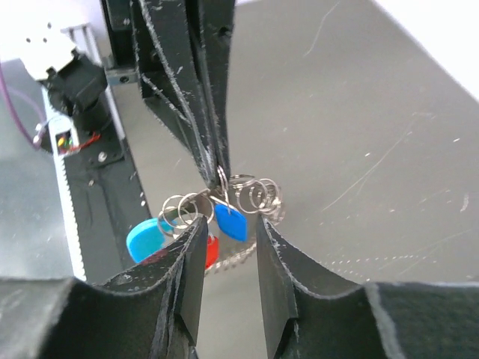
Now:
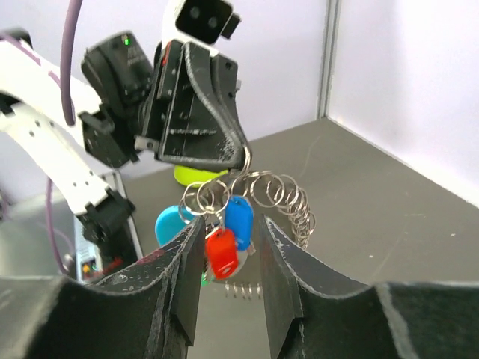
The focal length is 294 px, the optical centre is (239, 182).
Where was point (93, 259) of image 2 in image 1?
[69, 132]
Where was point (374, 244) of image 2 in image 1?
[373, 143]
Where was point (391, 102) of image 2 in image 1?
out of view
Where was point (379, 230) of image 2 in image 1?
[382, 128]
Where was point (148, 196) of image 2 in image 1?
hidden
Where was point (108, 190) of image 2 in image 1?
[74, 53]
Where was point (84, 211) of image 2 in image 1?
[46, 78]
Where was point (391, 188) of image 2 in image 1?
[406, 81]
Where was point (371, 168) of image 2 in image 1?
[389, 54]
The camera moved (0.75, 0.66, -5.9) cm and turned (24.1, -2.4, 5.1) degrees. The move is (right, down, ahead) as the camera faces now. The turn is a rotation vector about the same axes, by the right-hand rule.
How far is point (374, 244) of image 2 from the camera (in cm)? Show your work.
In image 1: (373, 143)
Lens distortion: small
Without the rotation = (373, 143) rotated by (-24.1, 2.4, -5.1) degrees = (393, 256)
Shift in x = 393 - 374 = 19 px
Pixels from centre = 393 - 239 = 154 px
Depth = (focal length × move right - pixels from centre × move ahead) / shift = (294 × 0.75 - 154 × (-5.9)) / 19 = (220.5 - (-908.6)) / 19 = 1129.1 / 19 = 59.4 cm
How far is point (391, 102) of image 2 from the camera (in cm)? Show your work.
In image 1: out of view, so can't triangulate
Depth by eye ≈ 80.6 cm
